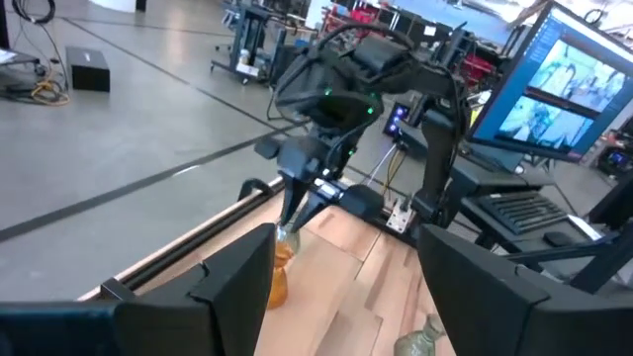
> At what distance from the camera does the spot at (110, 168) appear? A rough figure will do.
Around 184 centimeters
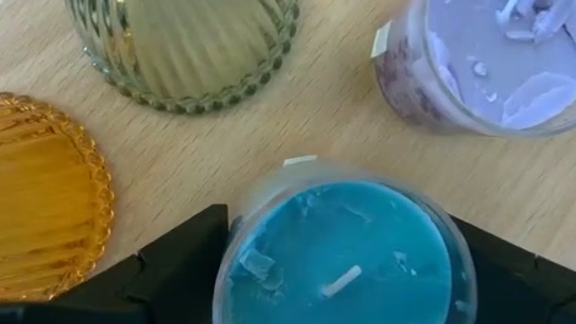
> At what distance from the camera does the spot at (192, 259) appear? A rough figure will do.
Around 8 centimeters
